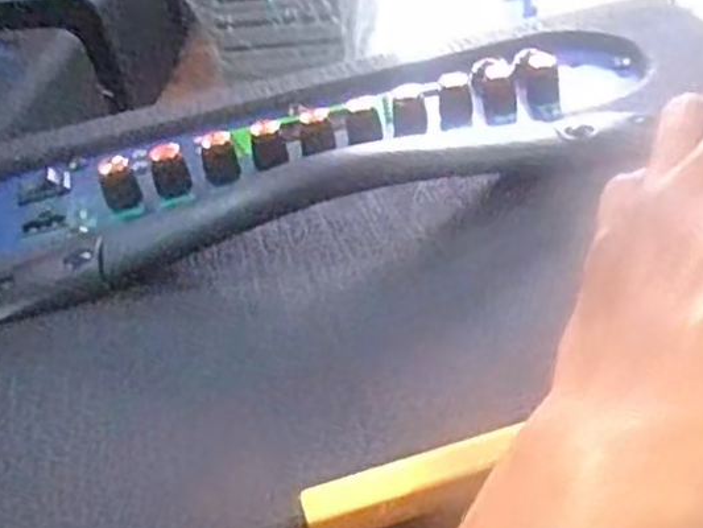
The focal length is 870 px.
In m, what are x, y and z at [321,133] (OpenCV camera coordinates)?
(-0.012, -0.053, 0.359)

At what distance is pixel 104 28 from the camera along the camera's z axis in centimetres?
140.2

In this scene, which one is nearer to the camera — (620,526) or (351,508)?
(620,526)

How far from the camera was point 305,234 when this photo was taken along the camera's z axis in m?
0.30

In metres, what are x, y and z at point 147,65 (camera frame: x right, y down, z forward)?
(-0.347, -0.339, 1.525)

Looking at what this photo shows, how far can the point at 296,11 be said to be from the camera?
144.8 centimetres

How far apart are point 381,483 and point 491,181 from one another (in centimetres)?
14.0

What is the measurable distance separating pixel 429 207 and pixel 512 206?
2.9 centimetres

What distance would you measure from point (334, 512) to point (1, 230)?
20.6cm

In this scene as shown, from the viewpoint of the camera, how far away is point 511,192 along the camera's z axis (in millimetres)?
304

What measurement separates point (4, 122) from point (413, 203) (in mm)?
837

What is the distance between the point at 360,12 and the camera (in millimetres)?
1464

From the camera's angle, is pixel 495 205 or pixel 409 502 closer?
pixel 409 502

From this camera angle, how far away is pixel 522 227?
11.34 inches

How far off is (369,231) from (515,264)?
54mm

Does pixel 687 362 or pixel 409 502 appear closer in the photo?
pixel 687 362

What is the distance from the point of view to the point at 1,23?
1.28 m

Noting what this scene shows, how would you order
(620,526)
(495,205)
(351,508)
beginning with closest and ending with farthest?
(620,526) < (351,508) < (495,205)

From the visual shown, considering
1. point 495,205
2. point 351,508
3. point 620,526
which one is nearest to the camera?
point 620,526

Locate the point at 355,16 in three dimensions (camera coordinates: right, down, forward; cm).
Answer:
(0.9, -41.0, 145.2)

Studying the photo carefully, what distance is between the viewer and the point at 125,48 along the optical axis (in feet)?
4.83

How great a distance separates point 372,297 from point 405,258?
0.071 feet

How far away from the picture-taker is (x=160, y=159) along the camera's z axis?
0.36 meters
